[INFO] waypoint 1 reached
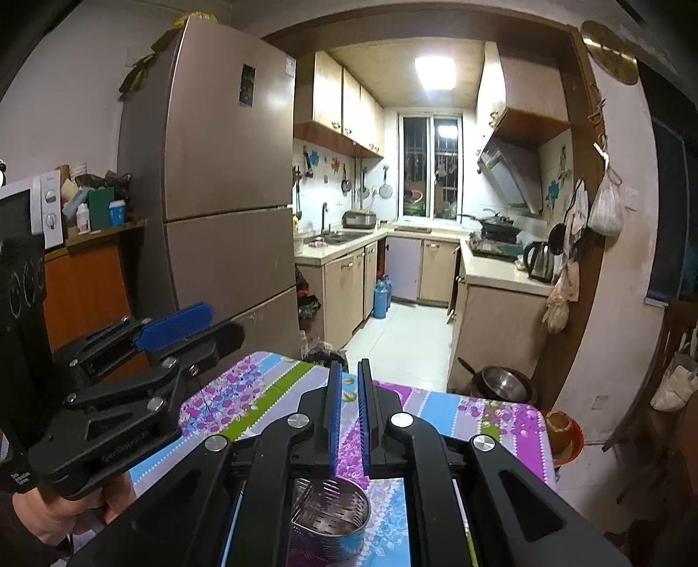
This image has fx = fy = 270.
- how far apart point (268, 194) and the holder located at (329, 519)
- I'd say 0.96 m.
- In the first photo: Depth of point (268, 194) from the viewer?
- That's 0.90 m.
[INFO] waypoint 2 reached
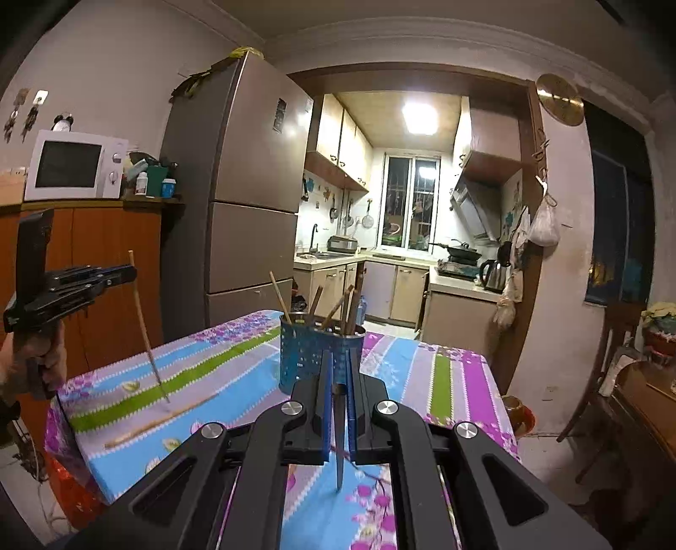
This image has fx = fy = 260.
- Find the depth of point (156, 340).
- Somewhere near 0.93 m.
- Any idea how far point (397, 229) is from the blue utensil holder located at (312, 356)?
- Looks like 3.31 m.
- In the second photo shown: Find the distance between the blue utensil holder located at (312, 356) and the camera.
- 0.41 m, roughly.
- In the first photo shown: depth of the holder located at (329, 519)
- 0.27 m.
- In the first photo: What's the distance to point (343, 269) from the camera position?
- It's about 1.81 m away.
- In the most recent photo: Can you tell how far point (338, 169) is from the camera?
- Point (338, 169) sits about 2.33 m away.
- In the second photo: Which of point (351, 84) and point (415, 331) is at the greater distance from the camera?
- The farther one is point (415, 331).
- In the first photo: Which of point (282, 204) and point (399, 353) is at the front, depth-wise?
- It's point (282, 204).
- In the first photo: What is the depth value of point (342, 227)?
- It's roughly 2.91 m from the lens.
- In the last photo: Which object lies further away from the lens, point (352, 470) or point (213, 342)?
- Point (213, 342) is farther.
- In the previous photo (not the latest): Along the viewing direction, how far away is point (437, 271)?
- It's 2.65 m away.
